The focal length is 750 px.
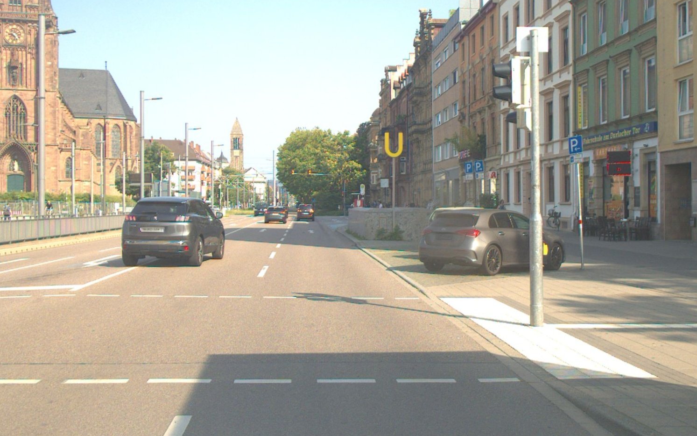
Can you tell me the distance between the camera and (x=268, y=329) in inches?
359

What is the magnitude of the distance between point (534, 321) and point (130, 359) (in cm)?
507

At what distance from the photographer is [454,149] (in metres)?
60.6

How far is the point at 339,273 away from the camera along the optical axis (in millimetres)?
16973

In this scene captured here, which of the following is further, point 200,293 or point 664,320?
point 200,293

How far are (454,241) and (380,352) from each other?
9316 mm

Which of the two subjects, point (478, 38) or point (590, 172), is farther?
point (478, 38)

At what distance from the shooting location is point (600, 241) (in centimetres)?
2890

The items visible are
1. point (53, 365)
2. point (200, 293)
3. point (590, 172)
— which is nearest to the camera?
point (53, 365)

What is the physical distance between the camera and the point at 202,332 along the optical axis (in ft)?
29.1

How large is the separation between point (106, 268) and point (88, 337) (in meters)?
9.49

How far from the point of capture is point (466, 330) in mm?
9078

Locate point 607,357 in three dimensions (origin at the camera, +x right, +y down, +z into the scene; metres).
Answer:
(2.58, 1.32, 7.48)

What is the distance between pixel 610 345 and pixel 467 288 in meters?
5.69

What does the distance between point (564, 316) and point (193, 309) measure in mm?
5186

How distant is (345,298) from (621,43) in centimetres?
2508

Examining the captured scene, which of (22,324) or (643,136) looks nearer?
(22,324)

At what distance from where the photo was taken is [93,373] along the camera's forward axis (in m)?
6.61

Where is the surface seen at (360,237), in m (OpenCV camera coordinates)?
(0.56, 0.84, 34.54)

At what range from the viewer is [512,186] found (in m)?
49.6

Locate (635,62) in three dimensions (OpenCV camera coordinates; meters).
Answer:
(12.08, -6.21, 31.32)

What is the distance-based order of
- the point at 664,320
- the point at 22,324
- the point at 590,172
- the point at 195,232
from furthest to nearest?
the point at 590,172
the point at 195,232
the point at 664,320
the point at 22,324

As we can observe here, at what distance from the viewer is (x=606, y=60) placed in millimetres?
33968
